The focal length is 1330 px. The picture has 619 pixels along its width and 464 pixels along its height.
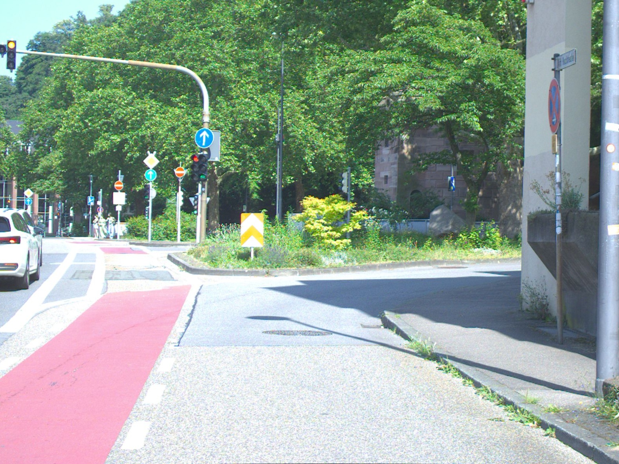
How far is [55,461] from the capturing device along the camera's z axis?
26.2ft

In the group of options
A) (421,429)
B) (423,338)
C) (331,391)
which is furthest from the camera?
(423,338)

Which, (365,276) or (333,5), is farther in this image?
(333,5)

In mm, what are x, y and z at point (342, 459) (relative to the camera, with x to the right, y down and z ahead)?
(202, 1373, 8030)

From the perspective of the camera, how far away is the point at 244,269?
29334mm

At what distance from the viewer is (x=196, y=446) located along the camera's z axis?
851 centimetres

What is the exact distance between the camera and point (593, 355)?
13.5 m

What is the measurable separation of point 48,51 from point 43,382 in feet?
94.0

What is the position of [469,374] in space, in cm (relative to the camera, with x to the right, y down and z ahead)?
(147, 130, 1214)

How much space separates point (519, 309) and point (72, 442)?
10.7 m

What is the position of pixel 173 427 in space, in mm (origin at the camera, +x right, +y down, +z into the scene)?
(-926, 1325, 9074)

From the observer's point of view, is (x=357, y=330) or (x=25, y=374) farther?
(x=357, y=330)

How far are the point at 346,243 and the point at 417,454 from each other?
26.6 metres

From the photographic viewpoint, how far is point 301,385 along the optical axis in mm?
11396

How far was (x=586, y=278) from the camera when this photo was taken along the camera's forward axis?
15035mm

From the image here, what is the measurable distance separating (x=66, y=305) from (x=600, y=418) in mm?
12611

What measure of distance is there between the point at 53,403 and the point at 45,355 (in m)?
3.30

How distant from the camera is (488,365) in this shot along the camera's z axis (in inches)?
497

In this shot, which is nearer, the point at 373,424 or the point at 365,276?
the point at 373,424

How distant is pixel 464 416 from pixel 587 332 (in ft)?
19.5

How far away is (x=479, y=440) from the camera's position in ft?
29.1

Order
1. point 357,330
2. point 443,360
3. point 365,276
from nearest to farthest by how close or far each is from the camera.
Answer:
point 443,360 < point 357,330 < point 365,276

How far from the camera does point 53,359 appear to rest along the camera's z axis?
1316cm
